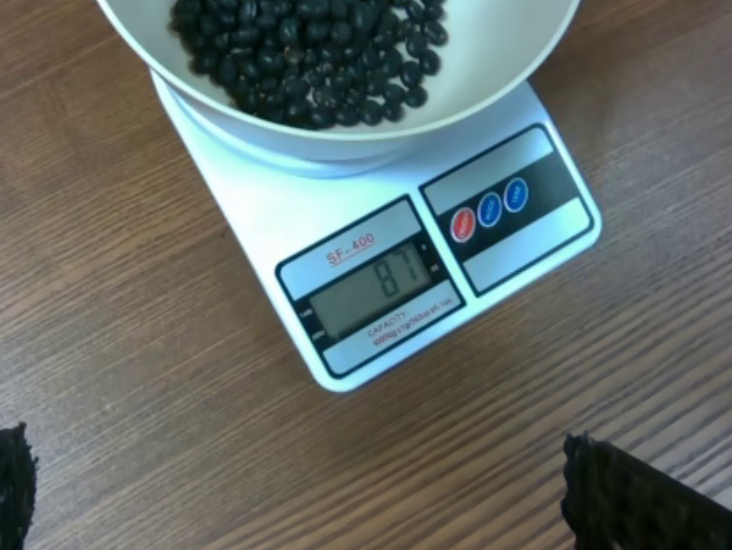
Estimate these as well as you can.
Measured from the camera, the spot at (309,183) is 24.3 cm away.
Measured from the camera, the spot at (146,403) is 24.3 cm away.
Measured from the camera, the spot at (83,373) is 24.0 cm away.
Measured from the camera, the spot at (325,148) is 17.9 cm away.
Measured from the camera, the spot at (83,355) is 24.1 cm away.
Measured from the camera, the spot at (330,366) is 24.2 cm away.
